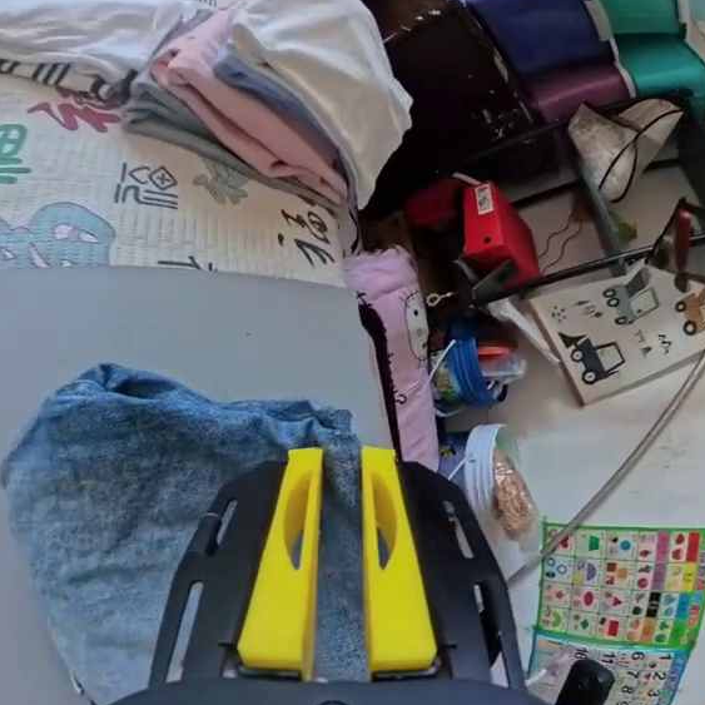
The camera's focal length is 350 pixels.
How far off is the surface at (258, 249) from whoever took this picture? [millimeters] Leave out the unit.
442
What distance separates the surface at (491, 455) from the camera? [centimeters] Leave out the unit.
101.3
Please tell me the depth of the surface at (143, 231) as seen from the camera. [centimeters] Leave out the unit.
33.3
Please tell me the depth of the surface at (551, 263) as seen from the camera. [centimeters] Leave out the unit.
126.3
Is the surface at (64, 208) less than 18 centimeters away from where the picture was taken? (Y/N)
N
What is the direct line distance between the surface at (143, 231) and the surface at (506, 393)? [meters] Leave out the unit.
1.246
